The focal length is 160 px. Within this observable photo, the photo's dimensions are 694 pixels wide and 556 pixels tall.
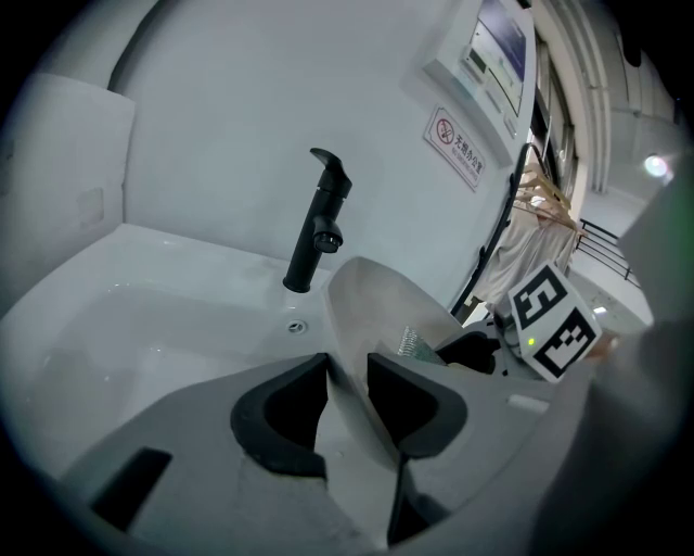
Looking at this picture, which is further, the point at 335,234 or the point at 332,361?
the point at 335,234

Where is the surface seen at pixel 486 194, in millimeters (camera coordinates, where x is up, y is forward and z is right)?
(262, 412, 459)

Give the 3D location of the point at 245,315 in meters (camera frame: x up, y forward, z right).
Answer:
(-0.054, 0.190, -0.132)

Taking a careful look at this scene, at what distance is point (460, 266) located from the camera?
0.50 metres

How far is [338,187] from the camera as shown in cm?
19.1

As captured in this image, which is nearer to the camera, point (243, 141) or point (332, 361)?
point (332, 361)

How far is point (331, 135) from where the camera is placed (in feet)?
0.80

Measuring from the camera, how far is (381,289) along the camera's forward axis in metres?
0.25

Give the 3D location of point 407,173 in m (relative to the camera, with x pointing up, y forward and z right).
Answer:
(0.223, 0.316, 0.133)

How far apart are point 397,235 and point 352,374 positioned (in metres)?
0.35

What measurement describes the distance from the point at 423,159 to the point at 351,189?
19.4 cm

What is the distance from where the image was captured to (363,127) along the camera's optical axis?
25.1 centimetres

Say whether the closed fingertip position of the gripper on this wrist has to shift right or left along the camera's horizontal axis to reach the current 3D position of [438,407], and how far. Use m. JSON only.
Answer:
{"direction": "right", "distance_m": 0.024}

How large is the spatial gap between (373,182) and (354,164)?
5.4cm

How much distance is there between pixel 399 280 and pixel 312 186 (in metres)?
0.23

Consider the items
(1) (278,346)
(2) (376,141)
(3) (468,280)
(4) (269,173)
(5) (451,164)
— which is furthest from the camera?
(3) (468,280)

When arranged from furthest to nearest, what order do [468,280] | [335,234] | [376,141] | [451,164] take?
[468,280] → [451,164] → [376,141] → [335,234]

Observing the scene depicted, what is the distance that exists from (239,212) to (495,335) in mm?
423

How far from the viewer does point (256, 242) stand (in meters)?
0.28

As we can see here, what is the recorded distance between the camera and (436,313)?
10.20 inches

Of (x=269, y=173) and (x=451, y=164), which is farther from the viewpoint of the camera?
(x=451, y=164)

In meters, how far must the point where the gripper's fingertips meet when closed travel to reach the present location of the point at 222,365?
0.15

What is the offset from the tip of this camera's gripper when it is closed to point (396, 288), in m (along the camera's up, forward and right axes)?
(0.031, 0.149, 0.072)

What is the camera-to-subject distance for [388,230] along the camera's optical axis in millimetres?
364

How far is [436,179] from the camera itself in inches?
13.47

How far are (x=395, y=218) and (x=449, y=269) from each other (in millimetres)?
287

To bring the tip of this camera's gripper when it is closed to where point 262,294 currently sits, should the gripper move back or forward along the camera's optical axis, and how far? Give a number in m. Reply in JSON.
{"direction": "forward", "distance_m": 0.114}
